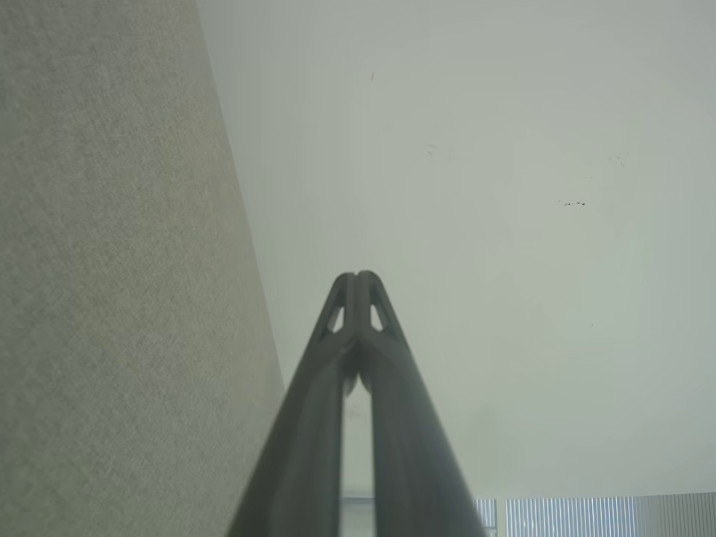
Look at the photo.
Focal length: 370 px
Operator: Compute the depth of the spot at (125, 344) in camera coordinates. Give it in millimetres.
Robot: 204 millimetres
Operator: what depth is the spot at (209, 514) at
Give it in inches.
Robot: 12 inches
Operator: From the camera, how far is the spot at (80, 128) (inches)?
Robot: 7 inches
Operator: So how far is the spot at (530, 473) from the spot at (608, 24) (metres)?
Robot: 1.08 metres
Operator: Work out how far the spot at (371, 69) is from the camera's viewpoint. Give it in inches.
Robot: 19 inches
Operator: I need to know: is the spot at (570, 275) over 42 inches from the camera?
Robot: no
